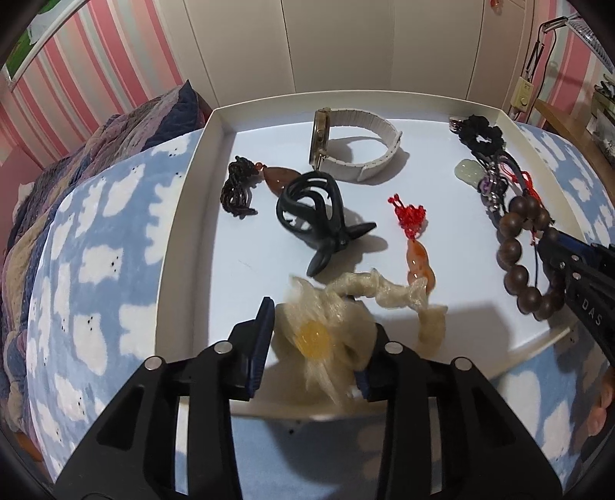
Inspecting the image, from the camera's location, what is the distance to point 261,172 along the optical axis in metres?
0.183

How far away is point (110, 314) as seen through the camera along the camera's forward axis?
13.5cm

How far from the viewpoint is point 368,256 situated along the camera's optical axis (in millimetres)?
143

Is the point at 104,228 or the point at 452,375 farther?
the point at 104,228

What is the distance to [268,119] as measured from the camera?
206 mm

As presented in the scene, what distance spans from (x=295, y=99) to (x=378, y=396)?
0.226 meters

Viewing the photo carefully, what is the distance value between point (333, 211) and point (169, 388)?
0.107m

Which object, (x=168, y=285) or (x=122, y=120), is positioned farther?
(x=122, y=120)

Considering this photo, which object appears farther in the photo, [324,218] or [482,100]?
[482,100]

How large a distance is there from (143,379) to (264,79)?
37.65 inches

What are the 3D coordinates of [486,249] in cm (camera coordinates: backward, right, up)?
(-13.7, 13.0, -0.3)

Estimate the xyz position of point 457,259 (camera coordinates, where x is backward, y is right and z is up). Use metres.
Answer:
(-0.136, 0.101, -0.010)

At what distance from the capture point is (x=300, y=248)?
0.150 meters

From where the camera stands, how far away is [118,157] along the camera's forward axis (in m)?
0.636

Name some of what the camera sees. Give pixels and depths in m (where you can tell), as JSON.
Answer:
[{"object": "red-knot gourd charm", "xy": [415, 246], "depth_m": 0.135}, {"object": "white-strap watch", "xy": [350, 146], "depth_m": 0.191}, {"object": "dark cord pendant", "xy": [246, 185]}, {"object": "white tray", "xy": [192, 215], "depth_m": 0.150}, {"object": "cream flower scrunchie", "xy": [327, 331], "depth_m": 0.098}]

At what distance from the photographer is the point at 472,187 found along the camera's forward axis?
16.3 centimetres

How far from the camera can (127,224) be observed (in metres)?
0.174

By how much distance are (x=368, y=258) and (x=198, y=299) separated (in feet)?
0.359
